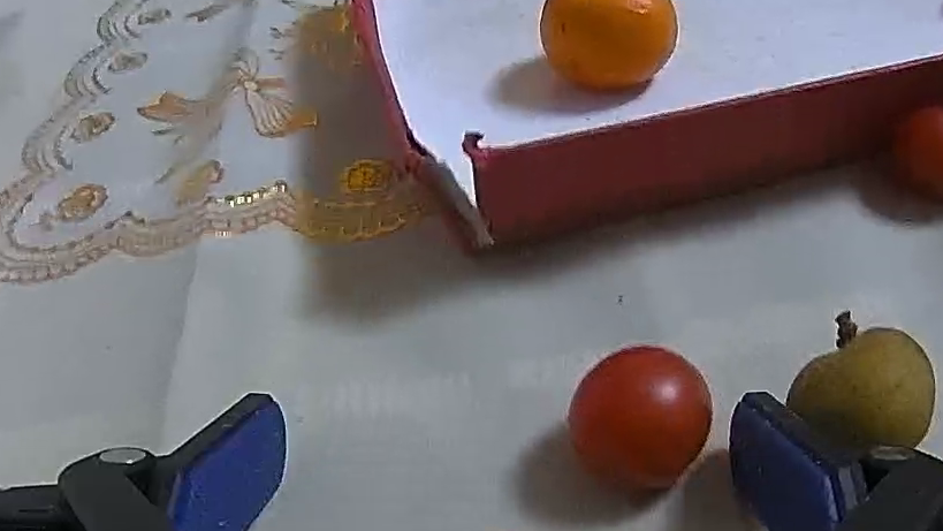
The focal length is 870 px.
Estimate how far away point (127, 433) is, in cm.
17.3
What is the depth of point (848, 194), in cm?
22.4
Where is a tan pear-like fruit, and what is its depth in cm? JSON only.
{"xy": [864, 388], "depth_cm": 14.3}
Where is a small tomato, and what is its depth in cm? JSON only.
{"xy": [938, 152], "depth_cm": 21.0}
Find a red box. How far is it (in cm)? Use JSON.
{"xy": [748, 156], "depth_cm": 21.5}
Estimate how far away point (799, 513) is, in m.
0.108
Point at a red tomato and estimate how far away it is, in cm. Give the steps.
Position in the image: (639, 417)
Edge pixels: (591, 474), (688, 362)
Span in pixels = sqrt((688 - 591)^2 + (474 - 362)^2) = 148 px
Real span ≈ 2.7 cm
Distance = focal length * real span / span in pixels = 870 * 2.7 / 148 = 15.9 cm
